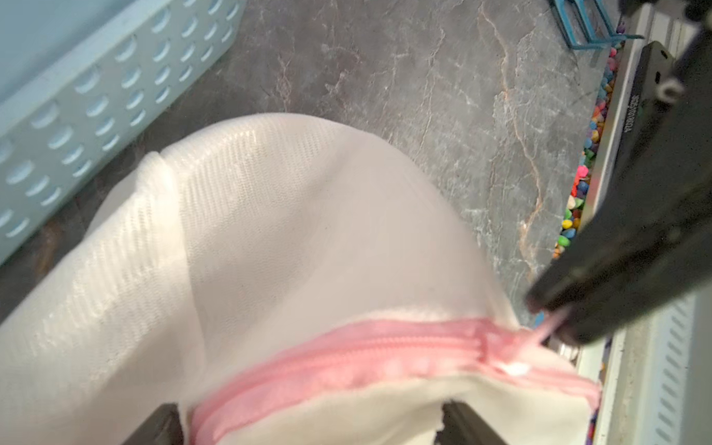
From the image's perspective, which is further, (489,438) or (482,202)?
(482,202)

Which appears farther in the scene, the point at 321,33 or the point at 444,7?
the point at 444,7

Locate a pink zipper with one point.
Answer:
[344, 353]

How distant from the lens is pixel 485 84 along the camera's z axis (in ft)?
0.918

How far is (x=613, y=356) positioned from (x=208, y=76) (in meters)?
0.336

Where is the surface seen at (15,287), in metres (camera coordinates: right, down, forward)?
(-0.140, 0.025, 0.125)

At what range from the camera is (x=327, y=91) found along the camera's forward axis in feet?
0.701

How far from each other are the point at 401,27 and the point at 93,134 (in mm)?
209

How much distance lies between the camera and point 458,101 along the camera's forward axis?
0.862ft

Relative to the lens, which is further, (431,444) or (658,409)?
(658,409)

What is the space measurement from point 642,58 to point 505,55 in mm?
177

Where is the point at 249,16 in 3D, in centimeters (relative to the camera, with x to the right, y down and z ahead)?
(-6.3, -11.3, 19.8)

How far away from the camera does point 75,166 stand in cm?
11.9

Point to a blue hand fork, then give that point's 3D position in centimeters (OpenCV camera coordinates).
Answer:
(576, 9), at (19.5, -18.1, 34.9)

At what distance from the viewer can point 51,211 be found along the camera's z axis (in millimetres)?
130

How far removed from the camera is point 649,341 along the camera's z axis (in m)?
0.307

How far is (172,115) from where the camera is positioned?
0.549 feet

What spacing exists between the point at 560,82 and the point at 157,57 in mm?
320

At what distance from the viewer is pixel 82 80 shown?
8.6 centimetres
